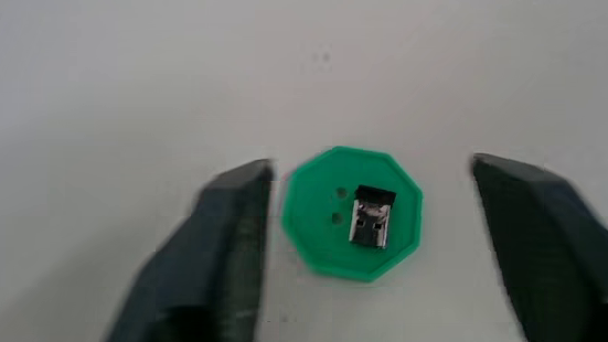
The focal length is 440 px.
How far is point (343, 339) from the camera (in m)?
0.12
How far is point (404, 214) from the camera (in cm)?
14.5
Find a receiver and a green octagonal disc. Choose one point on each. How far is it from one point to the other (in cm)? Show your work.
Receiver: pixel (369, 218), depth ≈ 14.2 cm
Green octagonal disc: pixel (321, 223), depth ≈ 14.4 cm
Offset across the image ≈ 1.6 cm
Depth offset = 14.4 - 14.2 = 0.2 cm
Straight-line distance = sqrt(offset across the image^2 + depth offset^2) = sqrt(1.6^2 + 0.2^2) = 1.6 cm
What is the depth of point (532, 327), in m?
0.07
